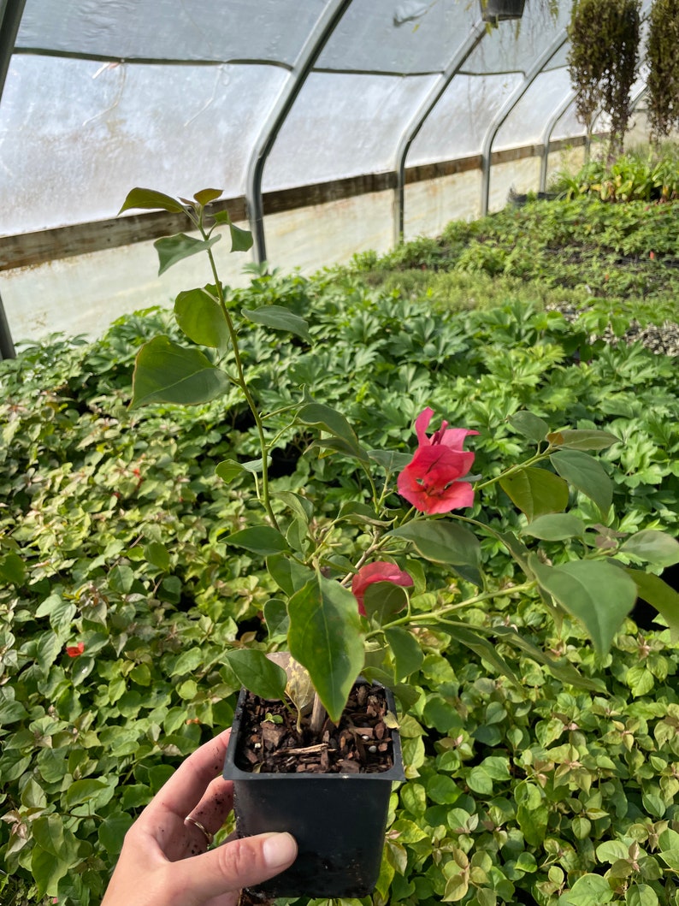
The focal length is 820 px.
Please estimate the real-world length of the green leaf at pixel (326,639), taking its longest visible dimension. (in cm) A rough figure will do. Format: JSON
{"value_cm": 6}
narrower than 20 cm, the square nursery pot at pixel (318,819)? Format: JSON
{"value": true}
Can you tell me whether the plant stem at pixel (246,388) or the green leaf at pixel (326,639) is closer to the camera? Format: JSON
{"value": "green leaf"}
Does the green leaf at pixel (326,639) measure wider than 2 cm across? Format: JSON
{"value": true}
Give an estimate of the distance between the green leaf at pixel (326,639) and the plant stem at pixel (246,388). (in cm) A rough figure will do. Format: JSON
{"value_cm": 13}
